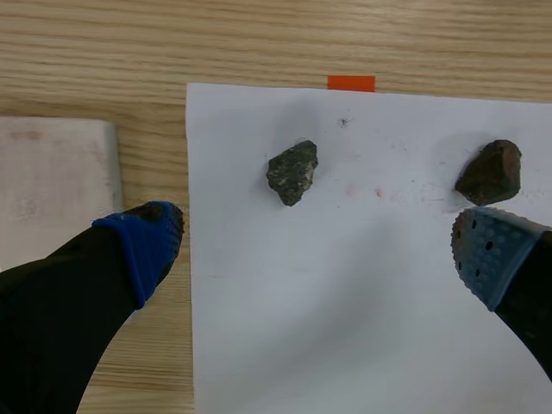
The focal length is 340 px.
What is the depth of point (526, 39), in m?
0.138
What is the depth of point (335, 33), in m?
0.139
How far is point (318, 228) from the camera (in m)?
0.167
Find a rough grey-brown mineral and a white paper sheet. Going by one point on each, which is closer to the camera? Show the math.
Rough grey-brown mineral: at (290, 172), depth ~ 13.8 cm
White paper sheet: at (334, 306), depth ~ 18.1 cm
Depths: 13.8 < 18.1
Answer: rough grey-brown mineral
